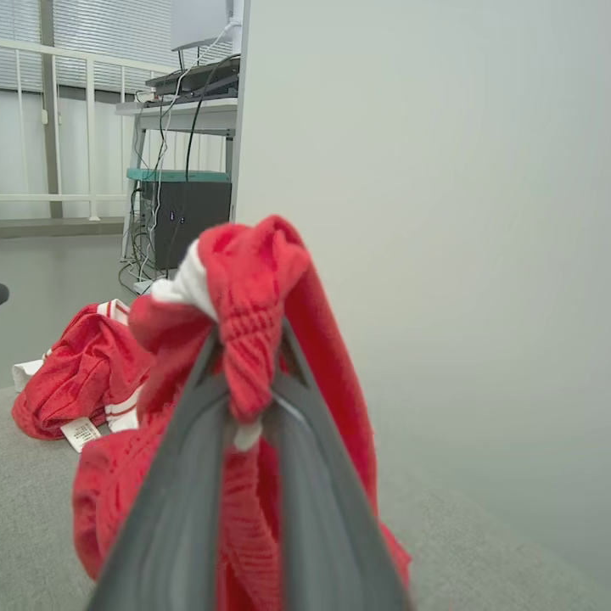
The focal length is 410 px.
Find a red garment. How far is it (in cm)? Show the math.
Position in the image: (94, 367)
Edge pixels: (46, 357), (109, 404)
Size in the image = sqrt((109 - 46)**2 + (404 - 357)**2) = 79 px
Real size ~ 7.3 cm
Depth = focal length * real size / size in the image = 410 * 7.3 / 79 = 37.9 cm
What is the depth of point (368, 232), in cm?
71.3
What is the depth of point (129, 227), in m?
2.124
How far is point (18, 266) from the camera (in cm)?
210.4
